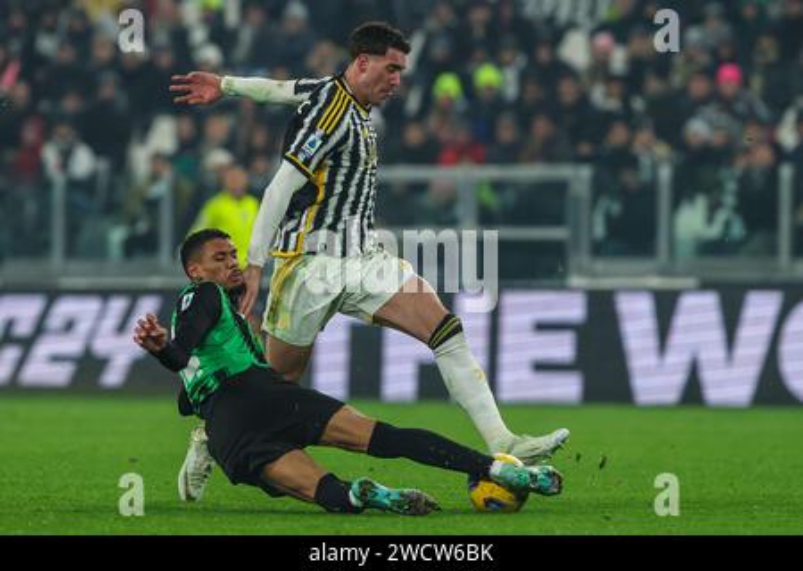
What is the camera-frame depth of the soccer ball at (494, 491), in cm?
944.5
